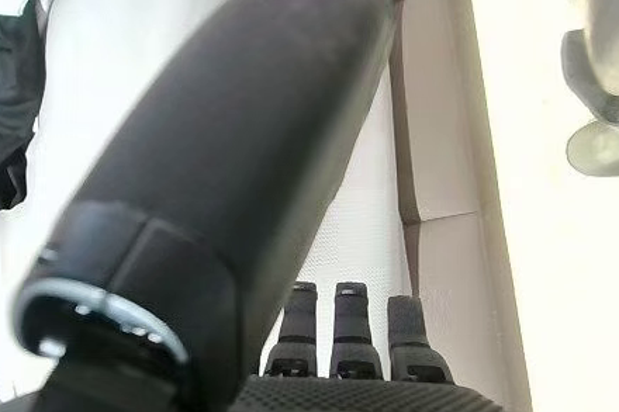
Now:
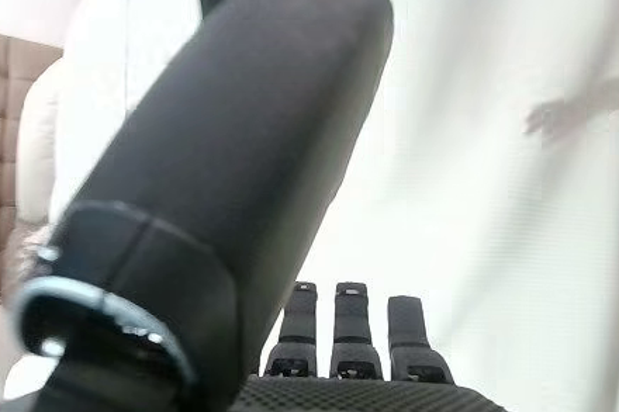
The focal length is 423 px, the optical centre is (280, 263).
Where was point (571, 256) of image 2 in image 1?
[359, 252]
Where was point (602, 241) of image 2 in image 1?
[383, 235]
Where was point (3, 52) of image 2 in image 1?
out of view
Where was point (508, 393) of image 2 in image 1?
hidden
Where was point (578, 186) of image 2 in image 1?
[357, 190]
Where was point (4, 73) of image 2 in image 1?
out of view
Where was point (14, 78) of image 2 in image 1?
out of view
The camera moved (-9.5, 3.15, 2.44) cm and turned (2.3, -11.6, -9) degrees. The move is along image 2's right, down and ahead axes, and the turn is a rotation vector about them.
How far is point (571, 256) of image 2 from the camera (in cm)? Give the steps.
In image 1: (359, 252)
Lens distortion: small
Corrected for the turn = (359, 252) rotated by (-2.3, 11.6, 9) degrees = (452, 289)
Disparity in x = 452 - 571 = -119 px
Pixels from centre = 452 - 280 = 172 px
Depth = (focal length · move right - pixels from centre · move ahead) / disparity = (423 · (-9.5) - 172 · 2.44) / (-119) = (-4018.5 - 419.68) / (-119) = -4438.18 / (-119) = 37.3 cm
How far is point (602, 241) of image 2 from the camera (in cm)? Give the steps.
In image 1: (383, 235)
Lens distortion: small
Corrected for the turn = (383, 235) rotated by (-2.3, 11.6, 9) degrees = (481, 275)
Disparity in x = 481 - 602 = -121 px
Pixels from centre = 481 - 280 = 201 px
Depth = (focal length · move right - pixels from centre · move ahead) / disparity = (423 · (-9.5) - 201 · 2.44) / (-121) = (-4018.5 - 490.44) / (-121) = -4508.94 / (-121) = 37.3 cm
